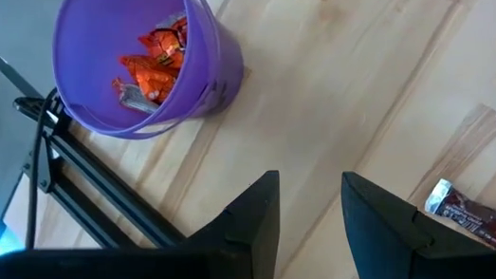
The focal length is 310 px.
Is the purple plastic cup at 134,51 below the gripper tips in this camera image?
No.
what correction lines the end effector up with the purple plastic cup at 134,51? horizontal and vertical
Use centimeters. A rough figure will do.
Correction is 17 centimetres left and 2 centimetres up.
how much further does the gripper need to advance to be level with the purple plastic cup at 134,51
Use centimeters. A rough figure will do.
23 centimetres ahead.
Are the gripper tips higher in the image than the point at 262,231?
Yes.
